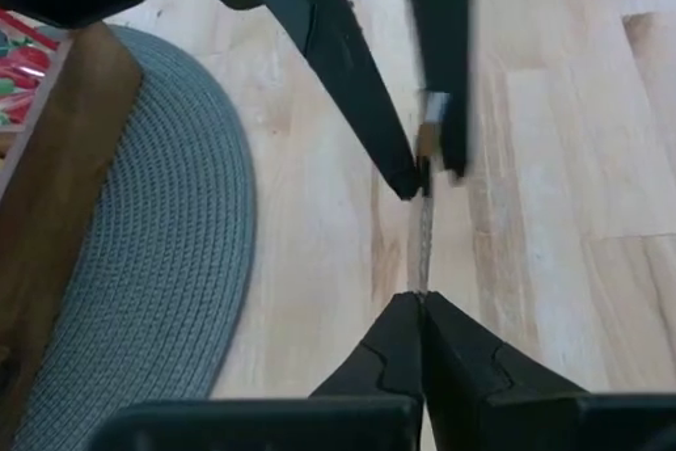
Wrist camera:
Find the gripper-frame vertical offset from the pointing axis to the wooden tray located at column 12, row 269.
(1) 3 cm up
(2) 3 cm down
2
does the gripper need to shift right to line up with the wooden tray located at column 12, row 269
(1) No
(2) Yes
1
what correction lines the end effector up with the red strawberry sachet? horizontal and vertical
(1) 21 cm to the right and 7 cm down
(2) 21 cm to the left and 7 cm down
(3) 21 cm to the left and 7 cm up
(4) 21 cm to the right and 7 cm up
3
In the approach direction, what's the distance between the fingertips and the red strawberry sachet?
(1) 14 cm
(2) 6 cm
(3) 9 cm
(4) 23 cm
1
